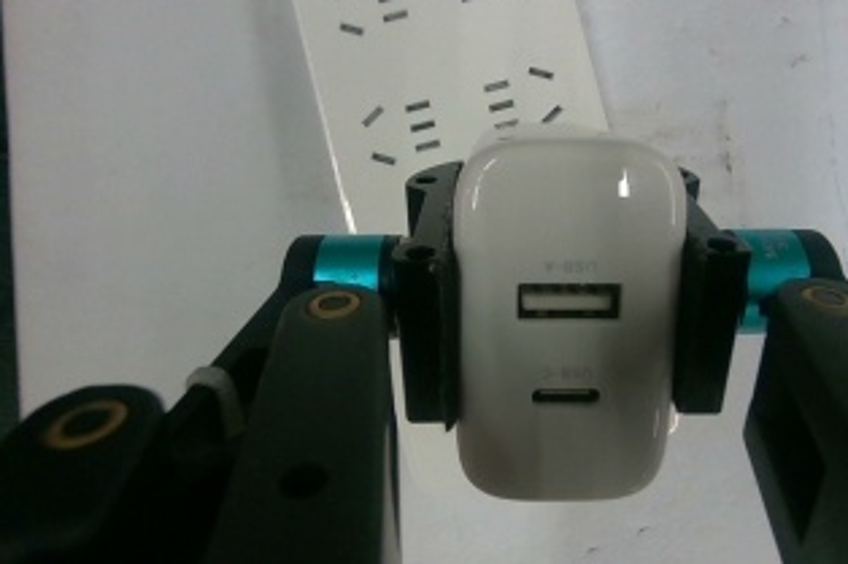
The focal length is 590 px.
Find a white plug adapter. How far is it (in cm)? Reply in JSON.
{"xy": [568, 233], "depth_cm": 8.7}
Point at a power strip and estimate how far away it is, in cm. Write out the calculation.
Pixel: (433, 1)
Edge pixels: (315, 81), (575, 18)
Apparent size = sqrt((575 - 315)^2 + (81 - 18)^2) = 268 px
True size ≈ 8.2 cm
Depth = focal length * true size / apparent size = 590 * 8.2 / 268 = 18.1 cm
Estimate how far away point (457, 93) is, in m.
0.180
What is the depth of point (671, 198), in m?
0.086
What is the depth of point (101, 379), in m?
0.210
